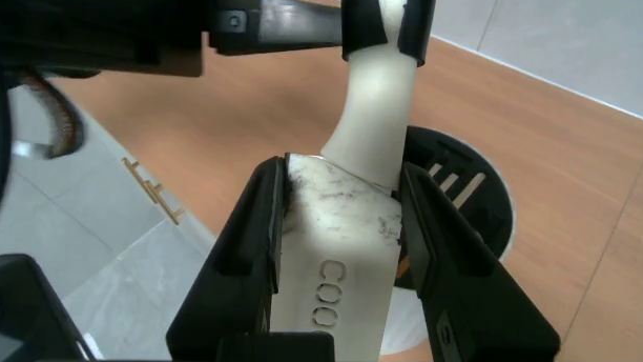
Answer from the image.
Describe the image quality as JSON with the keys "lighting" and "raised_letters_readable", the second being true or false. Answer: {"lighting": "even, moderate", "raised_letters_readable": true}
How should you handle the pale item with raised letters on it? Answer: Keep a firm, steady grip on both sides of it so it doesn't twist or slip, without squeezing harder than needed.
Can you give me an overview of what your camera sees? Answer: Black gripper jaws are closed around a scuffed, off-white item with raised letters, and more black mechanical parts are near its upper end. Behind it, a round container with a black slotted top stands on a wood-look surface. Grey tiles and a pale panel with gold-coloured handles are visible at the left.
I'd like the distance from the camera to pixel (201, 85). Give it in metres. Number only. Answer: 0.662
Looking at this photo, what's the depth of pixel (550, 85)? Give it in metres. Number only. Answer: 0.622
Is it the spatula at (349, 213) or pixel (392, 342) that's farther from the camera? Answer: pixel (392, 342)
